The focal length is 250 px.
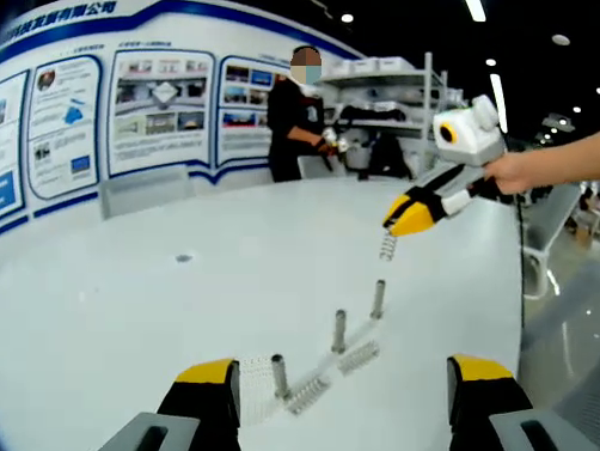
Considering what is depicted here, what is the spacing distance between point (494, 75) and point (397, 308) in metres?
5.134

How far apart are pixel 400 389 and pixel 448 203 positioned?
20.7 cm

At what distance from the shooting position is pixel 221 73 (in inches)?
79.58

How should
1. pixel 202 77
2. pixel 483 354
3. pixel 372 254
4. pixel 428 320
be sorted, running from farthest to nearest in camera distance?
1. pixel 202 77
2. pixel 372 254
3. pixel 428 320
4. pixel 483 354

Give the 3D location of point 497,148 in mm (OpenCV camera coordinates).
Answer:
(224, -96, 219)

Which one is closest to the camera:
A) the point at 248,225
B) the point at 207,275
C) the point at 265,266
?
the point at 207,275

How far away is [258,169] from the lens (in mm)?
2661

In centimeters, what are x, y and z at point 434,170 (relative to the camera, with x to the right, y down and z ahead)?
(17.4, -7.6, 29.5)

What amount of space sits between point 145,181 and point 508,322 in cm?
121.9

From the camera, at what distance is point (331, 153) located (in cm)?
163.4

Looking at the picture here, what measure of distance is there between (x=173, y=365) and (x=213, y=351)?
55 millimetres

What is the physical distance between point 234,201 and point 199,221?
0.843 feet

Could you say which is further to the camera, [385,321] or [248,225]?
[248,225]

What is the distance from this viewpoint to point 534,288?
752 millimetres

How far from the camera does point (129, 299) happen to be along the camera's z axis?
0.351m

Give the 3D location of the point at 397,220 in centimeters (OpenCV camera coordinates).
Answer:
(11.4, -0.7, 28.4)

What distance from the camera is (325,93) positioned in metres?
3.052

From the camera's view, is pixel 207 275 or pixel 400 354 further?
pixel 207 275

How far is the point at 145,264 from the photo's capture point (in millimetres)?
470

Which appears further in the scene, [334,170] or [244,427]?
[334,170]

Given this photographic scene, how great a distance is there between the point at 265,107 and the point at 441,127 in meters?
2.570

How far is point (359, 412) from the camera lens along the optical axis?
7.45 inches

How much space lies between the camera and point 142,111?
1642 millimetres
